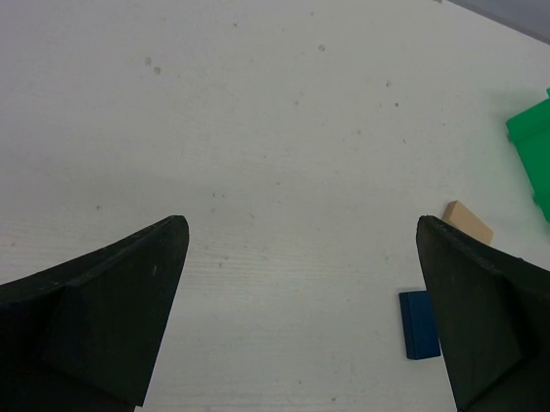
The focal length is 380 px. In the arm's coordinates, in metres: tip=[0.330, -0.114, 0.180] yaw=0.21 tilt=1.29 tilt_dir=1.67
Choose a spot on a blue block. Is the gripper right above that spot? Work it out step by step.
Blue block: at (419, 324)
Going straight down, the gripper lands at: (217, 299)
Error right in the picture ≈ 0.185 m
Error up in the picture ≈ -0.014 m
Picture right, in the arm's axes = (cos(yaw), sin(yaw)) = (cos(0.21), sin(0.21)) = (0.978, 0.208)
Picture up, in the arm's axes = (-sin(yaw), cos(yaw)) = (-0.208, 0.978)
Move = error right × picture right + error up × picture up = 0.185 × (0.978, 0.208) + (-0.014) × (-0.208, 0.978) = (0.184, 0.025) m
Goal = tip + move = (0.330, -0.114) + (0.184, 0.025) = (0.514, -0.089) m
Distance to move = √(0.184² + 0.025²) = 0.186 m
Lined up (within 0.02 m)? 0.186 ≥ 0.02, so no
